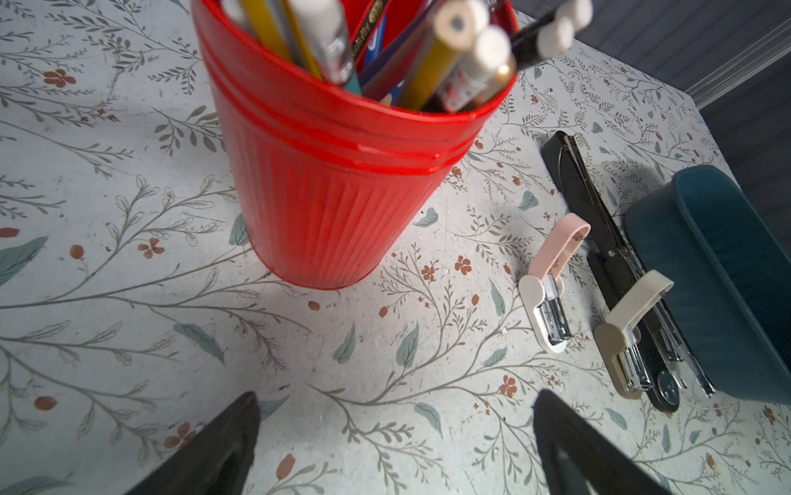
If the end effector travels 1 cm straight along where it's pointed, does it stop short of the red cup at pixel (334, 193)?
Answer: Yes.
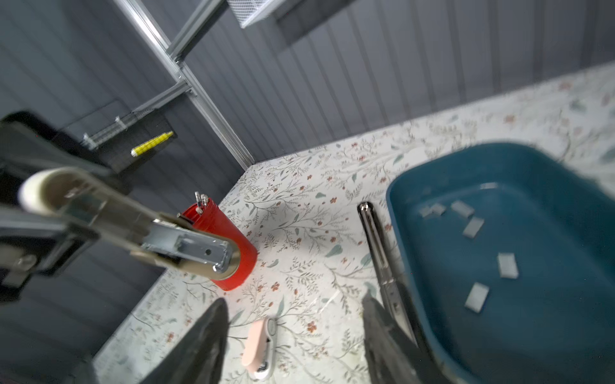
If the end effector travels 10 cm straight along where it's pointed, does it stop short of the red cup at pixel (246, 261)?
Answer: Yes.
